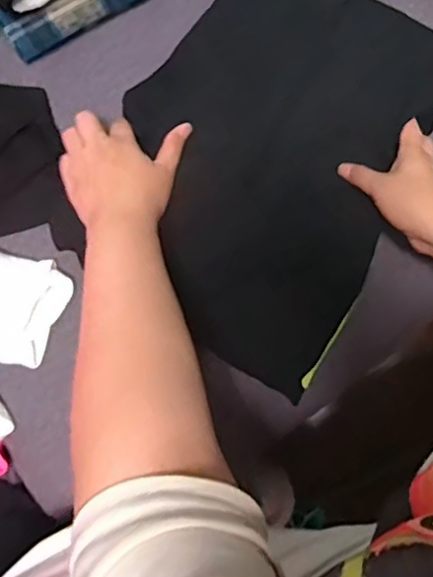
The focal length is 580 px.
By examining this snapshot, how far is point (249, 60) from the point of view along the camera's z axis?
0.596m

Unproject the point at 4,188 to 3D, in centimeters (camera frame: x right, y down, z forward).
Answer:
(-21.4, -10.8, 61.4)

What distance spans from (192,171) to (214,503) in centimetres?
33.0

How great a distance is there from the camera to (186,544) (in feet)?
1.043

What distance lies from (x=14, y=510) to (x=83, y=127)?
36.8 cm

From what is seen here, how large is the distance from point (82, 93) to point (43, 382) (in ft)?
1.000

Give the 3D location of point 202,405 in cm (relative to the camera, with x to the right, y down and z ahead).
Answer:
(-0.6, 7.0, 40.6)

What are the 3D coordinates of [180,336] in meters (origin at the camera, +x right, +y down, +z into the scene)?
(-0.023, 0.029, 0.433)

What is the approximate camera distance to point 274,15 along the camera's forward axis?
0.594 m

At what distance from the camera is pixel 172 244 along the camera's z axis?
0.559 m

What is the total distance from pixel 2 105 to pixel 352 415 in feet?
2.155

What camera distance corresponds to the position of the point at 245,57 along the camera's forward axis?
597mm

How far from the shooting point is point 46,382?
611 mm

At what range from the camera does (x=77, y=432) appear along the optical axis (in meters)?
0.399

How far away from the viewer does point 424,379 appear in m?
0.915

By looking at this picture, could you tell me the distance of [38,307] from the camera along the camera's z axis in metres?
0.613
